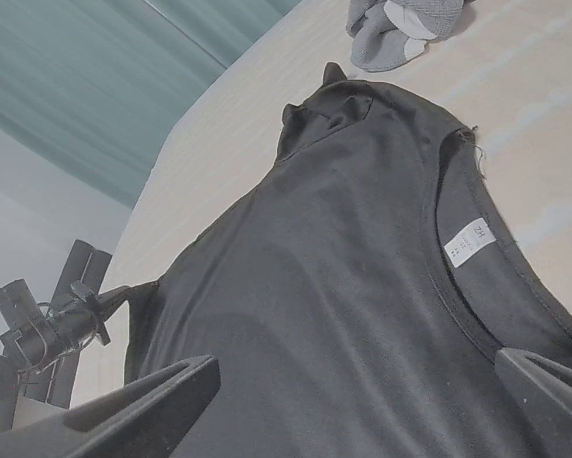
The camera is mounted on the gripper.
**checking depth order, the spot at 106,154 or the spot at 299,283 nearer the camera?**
the spot at 299,283

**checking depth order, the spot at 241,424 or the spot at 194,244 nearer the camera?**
the spot at 241,424

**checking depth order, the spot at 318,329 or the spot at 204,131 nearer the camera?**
the spot at 318,329

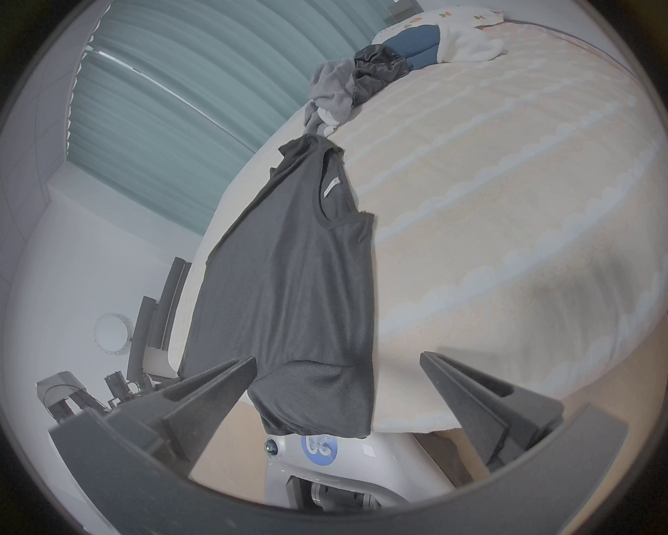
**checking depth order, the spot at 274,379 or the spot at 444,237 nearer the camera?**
the spot at 444,237

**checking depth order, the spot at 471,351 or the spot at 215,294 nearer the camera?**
the spot at 471,351

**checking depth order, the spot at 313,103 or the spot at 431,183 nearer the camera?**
the spot at 431,183

